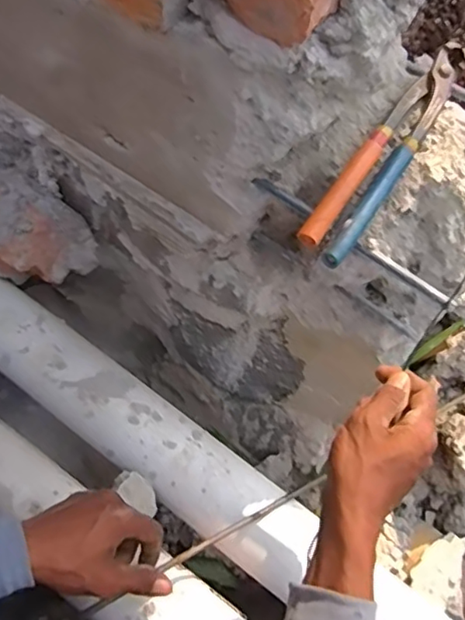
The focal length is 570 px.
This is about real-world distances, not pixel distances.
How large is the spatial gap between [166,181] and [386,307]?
9.10 inches

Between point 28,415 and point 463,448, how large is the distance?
60.6cm

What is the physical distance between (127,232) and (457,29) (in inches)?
21.29

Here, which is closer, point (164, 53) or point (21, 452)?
point (164, 53)

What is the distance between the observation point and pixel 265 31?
33.7 cm

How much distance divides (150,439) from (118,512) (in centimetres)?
12.3

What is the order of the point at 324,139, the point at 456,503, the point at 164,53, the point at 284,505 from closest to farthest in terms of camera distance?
1. the point at 164,53
2. the point at 324,139
3. the point at 284,505
4. the point at 456,503

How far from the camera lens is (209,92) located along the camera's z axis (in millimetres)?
391

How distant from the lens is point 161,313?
729mm

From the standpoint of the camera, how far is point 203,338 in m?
0.706

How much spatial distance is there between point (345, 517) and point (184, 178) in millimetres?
297

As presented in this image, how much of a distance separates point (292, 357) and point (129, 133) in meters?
0.311

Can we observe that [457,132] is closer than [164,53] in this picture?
No

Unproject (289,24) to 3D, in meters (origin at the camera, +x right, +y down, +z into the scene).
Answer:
(0.032, -0.165, 0.325)

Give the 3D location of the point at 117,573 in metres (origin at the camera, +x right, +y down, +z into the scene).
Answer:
(-0.094, 0.213, 0.466)

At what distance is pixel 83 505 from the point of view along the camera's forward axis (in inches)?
18.86

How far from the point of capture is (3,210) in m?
0.632

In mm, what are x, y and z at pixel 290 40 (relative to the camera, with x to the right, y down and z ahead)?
(34, -158, 332)

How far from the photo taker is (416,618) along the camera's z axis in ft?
1.975

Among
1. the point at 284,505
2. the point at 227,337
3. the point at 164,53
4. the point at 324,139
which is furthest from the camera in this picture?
the point at 227,337

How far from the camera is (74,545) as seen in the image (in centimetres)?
44.8

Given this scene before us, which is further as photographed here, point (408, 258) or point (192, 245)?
point (192, 245)

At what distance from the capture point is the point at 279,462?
78.8 centimetres
